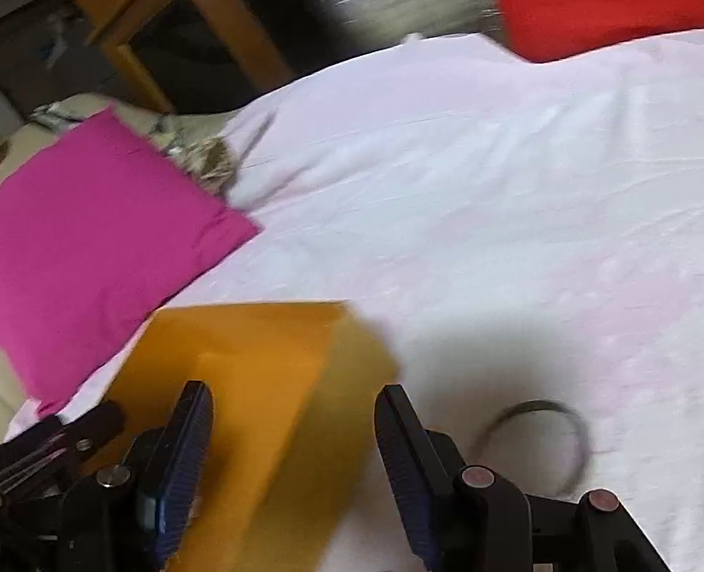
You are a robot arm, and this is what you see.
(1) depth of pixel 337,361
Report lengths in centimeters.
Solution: 20.8
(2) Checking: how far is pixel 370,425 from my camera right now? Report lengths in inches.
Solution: 9.1
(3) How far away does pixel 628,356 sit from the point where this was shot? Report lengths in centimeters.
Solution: 19.1
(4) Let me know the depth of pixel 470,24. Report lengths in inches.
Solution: 31.8
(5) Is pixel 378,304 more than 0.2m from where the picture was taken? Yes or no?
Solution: yes
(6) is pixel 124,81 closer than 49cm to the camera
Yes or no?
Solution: no
